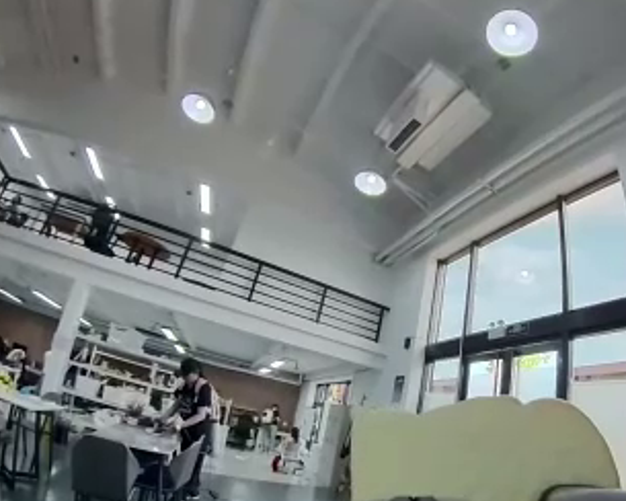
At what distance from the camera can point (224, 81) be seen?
5.632 metres

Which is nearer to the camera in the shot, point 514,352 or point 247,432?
point 514,352

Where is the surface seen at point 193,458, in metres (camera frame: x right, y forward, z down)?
(-1.105, 2.240, 1.634)

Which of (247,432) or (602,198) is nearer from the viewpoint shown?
(602,198)

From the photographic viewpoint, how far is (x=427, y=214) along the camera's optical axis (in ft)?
16.772

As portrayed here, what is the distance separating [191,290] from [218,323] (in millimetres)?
647

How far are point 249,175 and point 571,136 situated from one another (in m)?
5.508

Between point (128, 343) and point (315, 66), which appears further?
point (315, 66)

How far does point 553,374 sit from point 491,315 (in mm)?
1326

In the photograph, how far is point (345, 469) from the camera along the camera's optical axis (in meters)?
4.237

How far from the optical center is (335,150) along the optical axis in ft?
19.712

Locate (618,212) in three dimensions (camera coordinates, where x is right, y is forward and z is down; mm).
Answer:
(3185, 2433, -684)

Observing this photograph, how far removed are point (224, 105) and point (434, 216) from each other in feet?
13.337

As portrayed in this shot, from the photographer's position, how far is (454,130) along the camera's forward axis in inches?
155.23

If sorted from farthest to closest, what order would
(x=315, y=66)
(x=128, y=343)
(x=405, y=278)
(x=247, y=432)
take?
(x=247, y=432) > (x=405, y=278) > (x=315, y=66) > (x=128, y=343)

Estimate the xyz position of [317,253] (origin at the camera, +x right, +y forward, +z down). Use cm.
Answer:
(7.5, 620.0, 5.5)

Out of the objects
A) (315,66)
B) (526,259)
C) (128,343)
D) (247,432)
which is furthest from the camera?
(247,432)

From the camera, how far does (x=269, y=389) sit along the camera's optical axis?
28.188ft

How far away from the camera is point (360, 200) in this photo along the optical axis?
21.439ft

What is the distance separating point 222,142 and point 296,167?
1528 mm

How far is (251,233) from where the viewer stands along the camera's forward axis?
6.084 meters

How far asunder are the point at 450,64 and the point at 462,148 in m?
1.328

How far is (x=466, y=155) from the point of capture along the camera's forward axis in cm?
466.8
